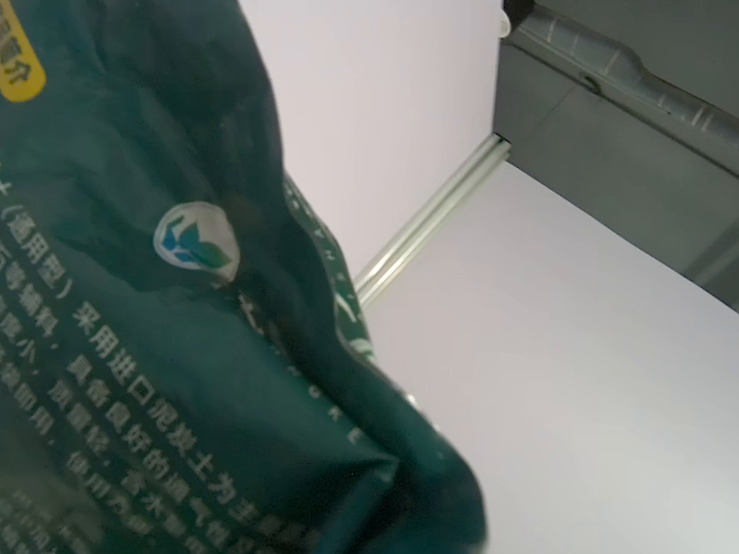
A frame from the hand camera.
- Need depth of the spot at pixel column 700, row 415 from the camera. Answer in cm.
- Its depth is about 63.8 cm.
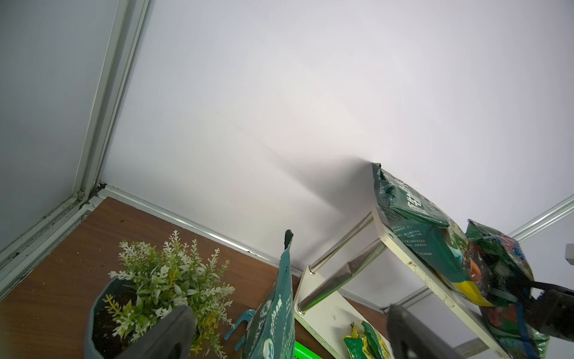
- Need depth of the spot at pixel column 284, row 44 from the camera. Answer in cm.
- Its depth is about 37.6 cm.
